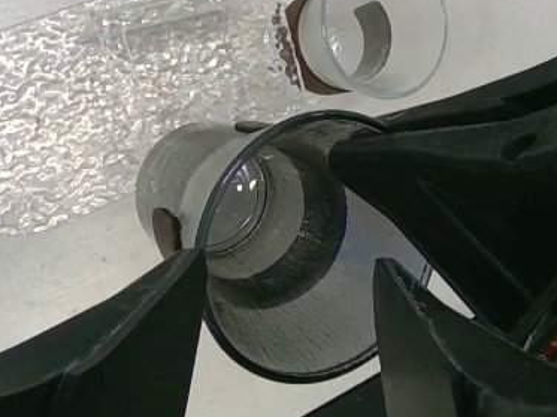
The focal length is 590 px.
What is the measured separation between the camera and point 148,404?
0.346ft

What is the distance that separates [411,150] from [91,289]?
10.99 inches

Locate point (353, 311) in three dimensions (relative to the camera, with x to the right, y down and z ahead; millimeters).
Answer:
(26, 36, 204)

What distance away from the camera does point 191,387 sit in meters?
0.416

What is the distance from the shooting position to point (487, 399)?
6.0cm

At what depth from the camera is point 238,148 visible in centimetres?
16.9

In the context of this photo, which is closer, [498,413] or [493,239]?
[498,413]

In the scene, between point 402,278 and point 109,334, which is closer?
point 109,334

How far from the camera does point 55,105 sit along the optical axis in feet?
1.174

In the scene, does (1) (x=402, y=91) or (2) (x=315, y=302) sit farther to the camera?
(1) (x=402, y=91)

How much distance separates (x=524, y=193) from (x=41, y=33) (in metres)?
0.308

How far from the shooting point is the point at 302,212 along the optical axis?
0.735 ft

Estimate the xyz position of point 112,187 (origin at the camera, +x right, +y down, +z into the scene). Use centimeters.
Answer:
(-10.5, -1.3, 37.7)

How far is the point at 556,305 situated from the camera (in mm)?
138

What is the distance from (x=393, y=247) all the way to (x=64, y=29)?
10.08 inches

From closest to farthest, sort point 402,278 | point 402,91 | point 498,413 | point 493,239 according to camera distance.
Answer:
point 498,413 < point 402,278 < point 493,239 < point 402,91

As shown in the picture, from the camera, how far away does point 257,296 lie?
8.50 inches

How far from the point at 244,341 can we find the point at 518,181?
9.5cm

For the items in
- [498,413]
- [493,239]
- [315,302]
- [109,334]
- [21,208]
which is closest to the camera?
[498,413]

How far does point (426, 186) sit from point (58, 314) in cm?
28.6

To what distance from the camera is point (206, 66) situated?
39.2 cm

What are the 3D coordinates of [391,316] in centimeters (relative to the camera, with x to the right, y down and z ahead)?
(2.2, 2.1, 11.5)

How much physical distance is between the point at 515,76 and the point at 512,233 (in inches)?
1.67
